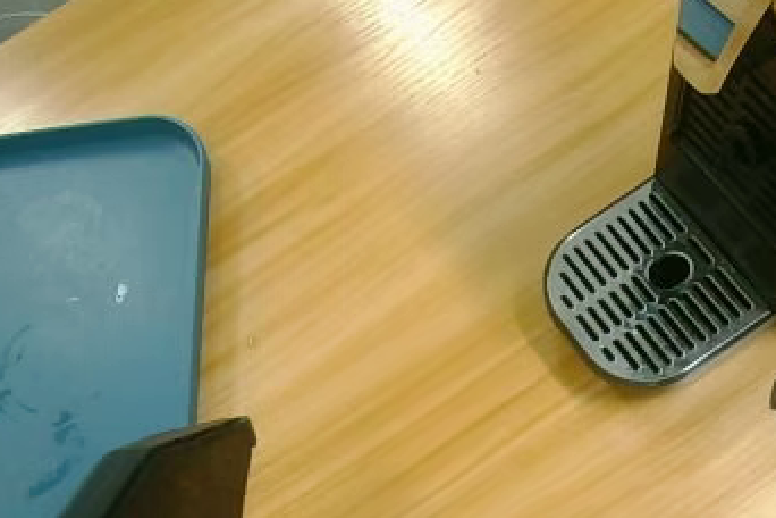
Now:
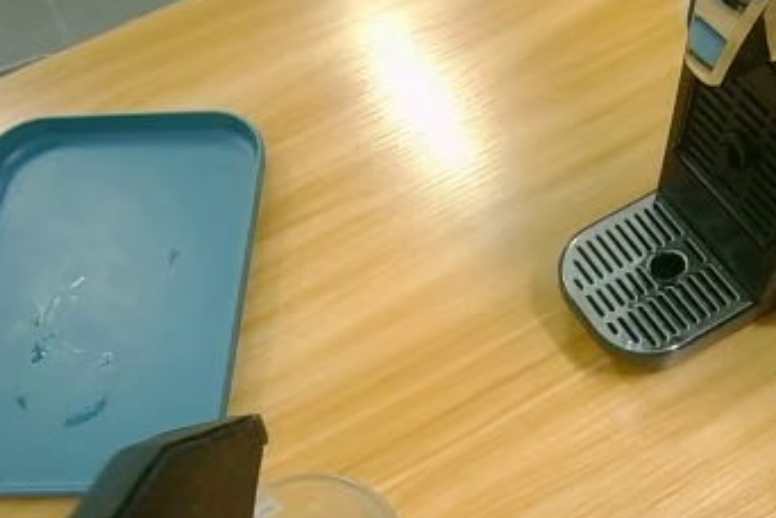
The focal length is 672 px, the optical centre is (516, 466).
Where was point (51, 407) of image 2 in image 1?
[12, 476]
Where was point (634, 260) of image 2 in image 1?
[629, 267]
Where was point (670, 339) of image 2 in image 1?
[675, 363]
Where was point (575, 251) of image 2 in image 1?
[561, 260]
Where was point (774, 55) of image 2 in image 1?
out of view
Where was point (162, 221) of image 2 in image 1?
[106, 251]
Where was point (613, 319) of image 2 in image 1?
[608, 342]
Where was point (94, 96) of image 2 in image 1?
[21, 106]
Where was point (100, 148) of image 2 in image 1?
[34, 169]
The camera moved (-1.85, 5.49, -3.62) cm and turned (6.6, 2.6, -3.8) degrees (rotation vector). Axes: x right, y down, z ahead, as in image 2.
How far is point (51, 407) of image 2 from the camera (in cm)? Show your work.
Same point in image 1: (12, 476)
Lens distortion: small
Without the rotation = (12, 476) rotated by (-6.6, -2.6, 3.8) degrees = (-43, 520)
Parallax in y = 520 - 407 = 113 px
Pixels from centre = 520 - 466 = 54 px
Depth = (focal length * move down - pixels from centre * move ahead) / parallax = (672 * 5.49 - 54 * (-3.62)) / 113 = (3689.28 - (-195.48)) / 113 = 3884.76 / 113 = 34.4 cm
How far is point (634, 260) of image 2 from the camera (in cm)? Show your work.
Same point in image 1: (629, 267)
Lens distortion: small
Without the rotation = (629, 267) rotated by (-6.6, -2.6, 3.8) degrees = (605, 356)
Parallax in y = 356 - 260 = 96 px
Pixels from centre = 356 - 466 = -110 px
Depth = (focal length * move down - pixels from centre * move ahead) / parallax = (672 * 5.49 - (-110) * (-3.62)) / 96 = (3689.28 - 398.2) / 96 = 3291.08 / 96 = 34.3 cm
